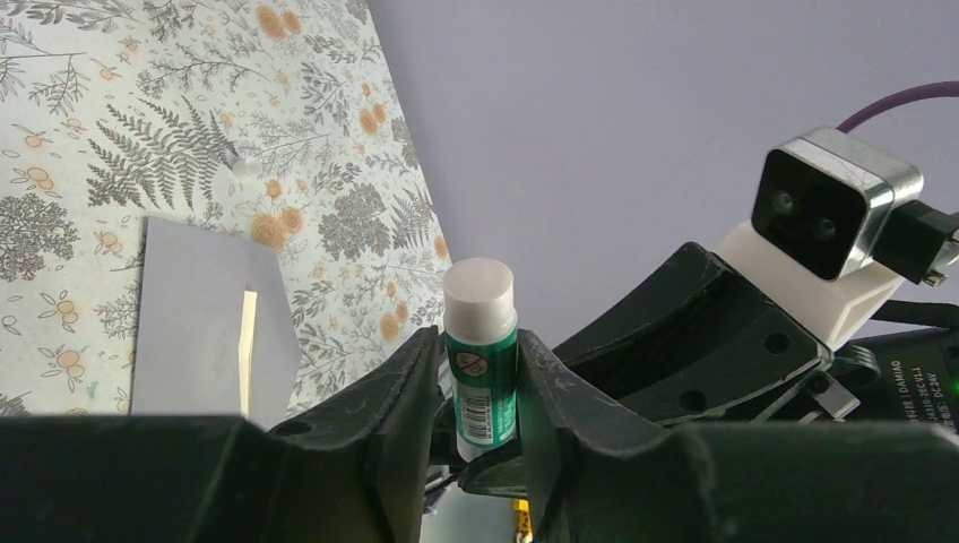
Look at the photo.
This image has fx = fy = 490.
Which way is the envelope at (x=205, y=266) from the gripper, left or right?
left

How close are the fingertips to the glue stick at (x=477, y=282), distance-wise, in meters?
roughly 0.034 m

How far must you still advance to be level with the envelope, in meters?
roughly 0.209 m

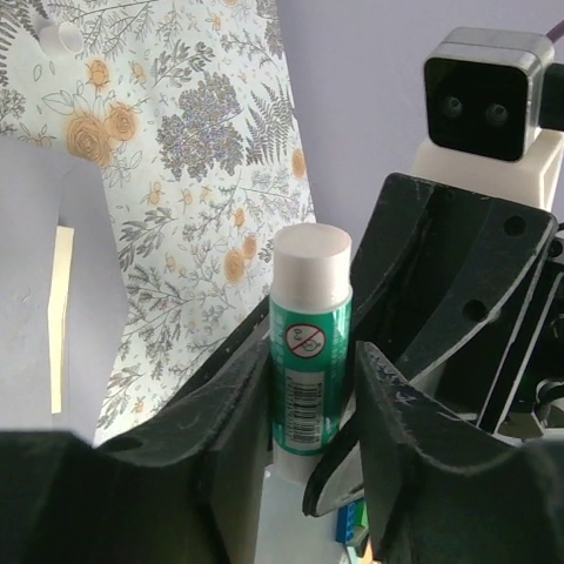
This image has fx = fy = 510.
How close are the fingertips to the glue stick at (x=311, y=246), distance-wise, in meters?
roughly 0.047 m

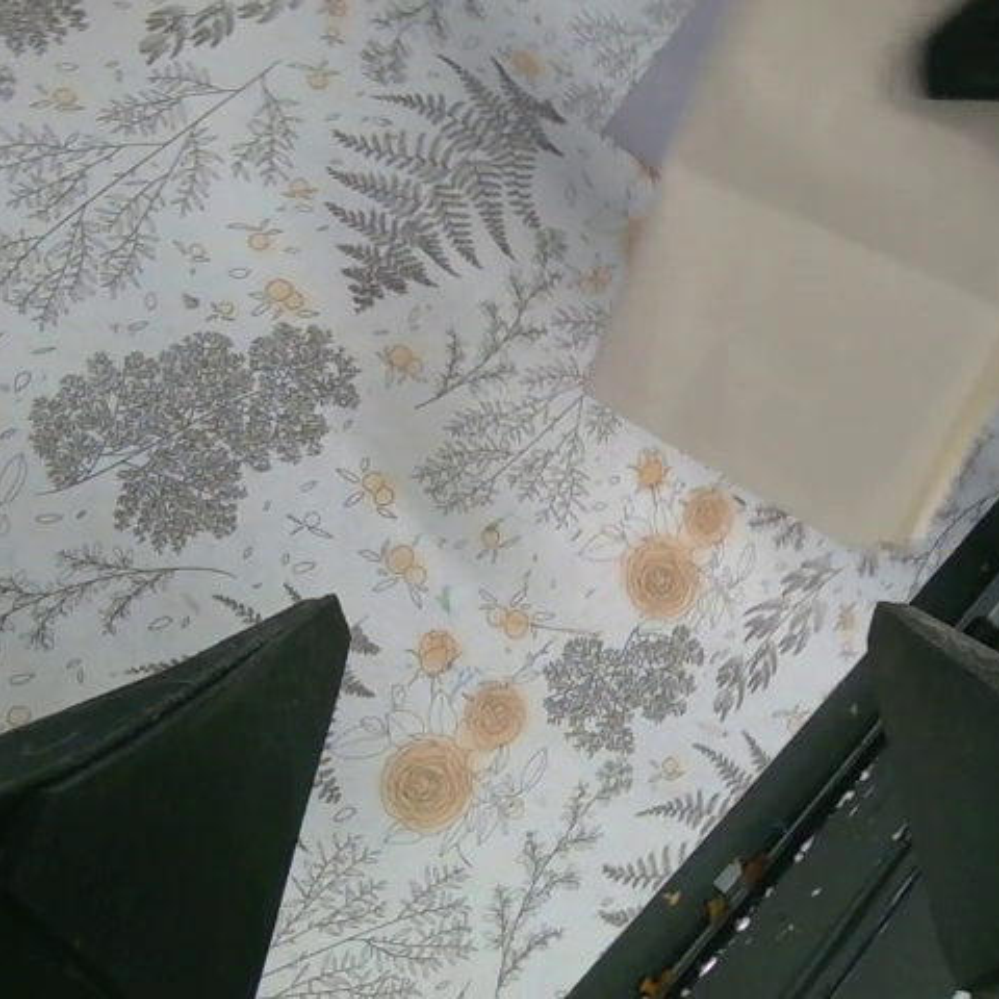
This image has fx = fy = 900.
How close are the fingertips to the envelope, distance-wise, in meters?
roughly 0.114 m

